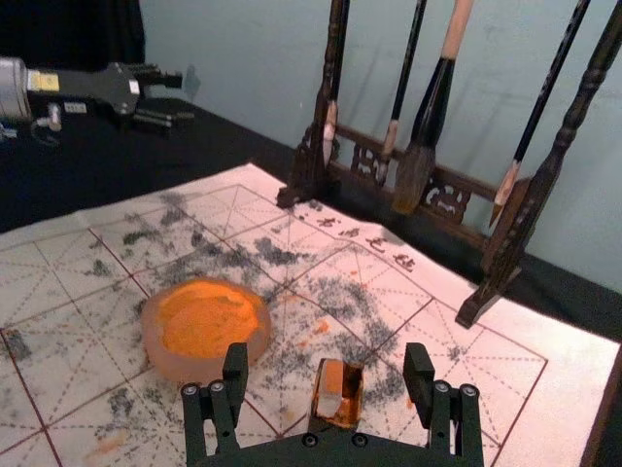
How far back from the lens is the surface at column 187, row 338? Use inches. 10.8 in.
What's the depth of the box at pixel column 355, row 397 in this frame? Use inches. 8.7 in.
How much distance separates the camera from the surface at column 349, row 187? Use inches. 21.2 in.
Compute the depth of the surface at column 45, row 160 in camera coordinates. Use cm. 51.6 cm.
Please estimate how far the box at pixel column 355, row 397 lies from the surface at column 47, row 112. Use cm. 37.3 cm.
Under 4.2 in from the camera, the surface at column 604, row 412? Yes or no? No.
